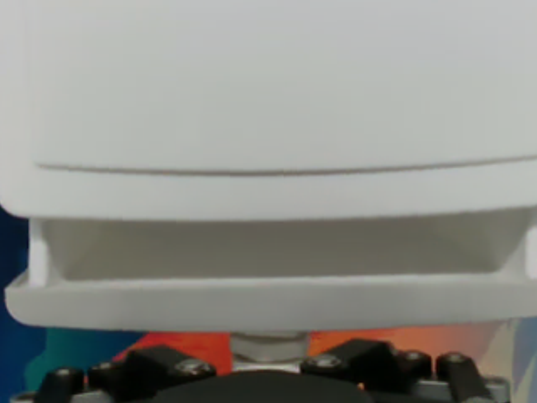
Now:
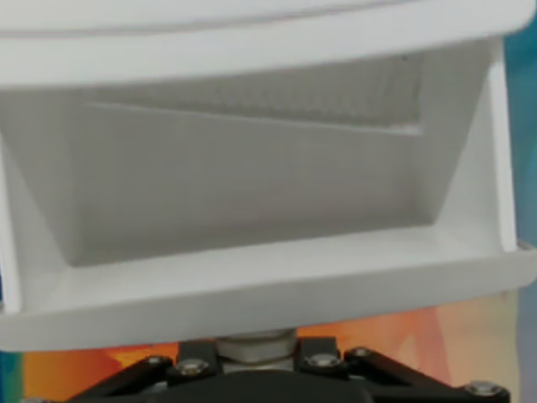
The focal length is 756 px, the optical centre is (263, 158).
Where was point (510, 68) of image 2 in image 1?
out of view
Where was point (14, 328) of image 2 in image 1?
moved
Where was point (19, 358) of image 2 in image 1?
out of view
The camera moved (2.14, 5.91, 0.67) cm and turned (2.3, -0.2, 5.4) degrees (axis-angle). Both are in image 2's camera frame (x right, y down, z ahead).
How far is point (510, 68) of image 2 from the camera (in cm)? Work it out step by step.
Same point in image 1: out of view, so can't triangulate
Depth by eye ≈ 40.0 cm
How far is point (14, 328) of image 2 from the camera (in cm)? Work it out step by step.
Same point in image 1: it moved, so can't triangulate
Depth by eye ≈ 19.3 cm
